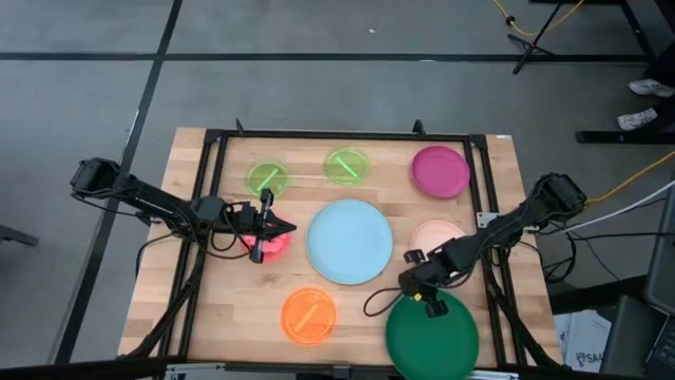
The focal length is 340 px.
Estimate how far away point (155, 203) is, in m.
0.774
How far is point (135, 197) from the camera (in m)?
0.756
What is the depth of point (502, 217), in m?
0.694
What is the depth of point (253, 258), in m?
0.775
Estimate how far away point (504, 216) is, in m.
0.692
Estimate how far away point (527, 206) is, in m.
0.667
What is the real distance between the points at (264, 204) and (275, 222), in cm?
5.6
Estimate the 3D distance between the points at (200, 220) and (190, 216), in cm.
3.2
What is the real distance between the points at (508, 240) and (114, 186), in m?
0.962
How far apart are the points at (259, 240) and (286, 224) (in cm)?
7.4
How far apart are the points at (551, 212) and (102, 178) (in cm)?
95.8
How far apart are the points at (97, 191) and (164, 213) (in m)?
0.174
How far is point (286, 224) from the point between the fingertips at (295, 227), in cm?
2.5
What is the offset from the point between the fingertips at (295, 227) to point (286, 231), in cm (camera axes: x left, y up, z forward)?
2.4, -1.1, 0.1
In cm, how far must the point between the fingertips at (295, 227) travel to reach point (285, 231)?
2.8
